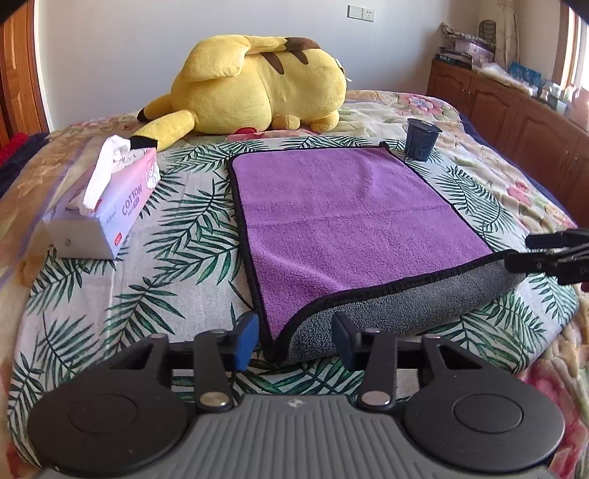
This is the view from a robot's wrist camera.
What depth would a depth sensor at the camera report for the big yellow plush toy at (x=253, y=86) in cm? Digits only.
46.7
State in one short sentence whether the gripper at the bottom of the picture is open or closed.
The gripper is open.
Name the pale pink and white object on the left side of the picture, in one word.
Box
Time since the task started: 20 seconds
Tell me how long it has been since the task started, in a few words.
20 seconds
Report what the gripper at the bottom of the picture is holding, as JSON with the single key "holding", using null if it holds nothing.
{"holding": null}
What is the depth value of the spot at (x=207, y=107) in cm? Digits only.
44.8
